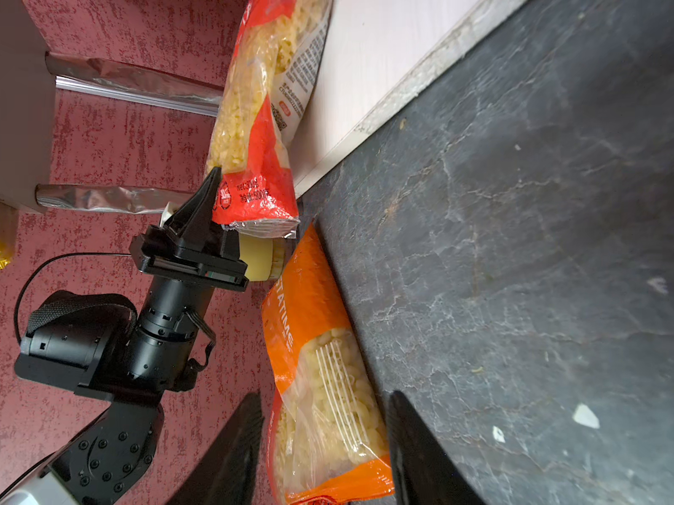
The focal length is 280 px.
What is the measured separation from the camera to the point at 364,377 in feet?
0.899

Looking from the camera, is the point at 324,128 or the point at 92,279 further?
the point at 92,279

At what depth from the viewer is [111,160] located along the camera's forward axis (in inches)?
21.59

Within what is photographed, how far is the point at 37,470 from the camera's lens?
20.5cm

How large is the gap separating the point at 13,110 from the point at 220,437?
0.413 m

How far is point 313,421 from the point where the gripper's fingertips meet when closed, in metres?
0.211

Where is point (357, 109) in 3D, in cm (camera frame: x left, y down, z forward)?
(-1.2, -8.4, 17.6)

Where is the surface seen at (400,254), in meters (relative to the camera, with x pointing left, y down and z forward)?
(-0.052, 0.001, 0.240)

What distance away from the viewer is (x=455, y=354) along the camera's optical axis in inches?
7.54

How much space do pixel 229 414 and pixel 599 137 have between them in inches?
25.81

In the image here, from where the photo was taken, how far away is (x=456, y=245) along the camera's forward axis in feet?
0.625

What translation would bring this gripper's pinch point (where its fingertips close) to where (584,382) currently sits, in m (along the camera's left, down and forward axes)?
(-0.114, 0.005, 0.036)

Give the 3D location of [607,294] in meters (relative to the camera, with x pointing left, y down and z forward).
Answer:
(-0.110, 0.016, 0.124)

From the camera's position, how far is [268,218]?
22.9 centimetres

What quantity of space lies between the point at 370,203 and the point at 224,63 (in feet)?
1.587

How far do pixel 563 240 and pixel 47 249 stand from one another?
2.342 ft

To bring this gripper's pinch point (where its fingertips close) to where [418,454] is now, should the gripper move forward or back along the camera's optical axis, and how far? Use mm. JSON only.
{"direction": "back", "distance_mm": 26}

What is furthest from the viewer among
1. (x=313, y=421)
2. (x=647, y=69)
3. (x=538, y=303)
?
(x=313, y=421)

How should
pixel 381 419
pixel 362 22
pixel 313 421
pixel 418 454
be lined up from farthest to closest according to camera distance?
pixel 313 421
pixel 381 419
pixel 362 22
pixel 418 454

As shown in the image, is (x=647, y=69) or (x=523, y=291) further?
(x=523, y=291)

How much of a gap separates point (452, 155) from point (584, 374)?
12.9 cm

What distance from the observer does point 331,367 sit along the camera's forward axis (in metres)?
0.274

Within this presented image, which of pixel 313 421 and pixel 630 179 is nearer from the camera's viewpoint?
pixel 630 179

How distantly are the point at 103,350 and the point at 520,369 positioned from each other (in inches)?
12.05

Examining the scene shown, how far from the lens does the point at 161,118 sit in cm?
60.2

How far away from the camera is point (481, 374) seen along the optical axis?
175 mm

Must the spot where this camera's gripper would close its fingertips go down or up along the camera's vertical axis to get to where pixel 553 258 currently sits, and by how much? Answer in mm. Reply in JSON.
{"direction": "up", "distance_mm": 46}
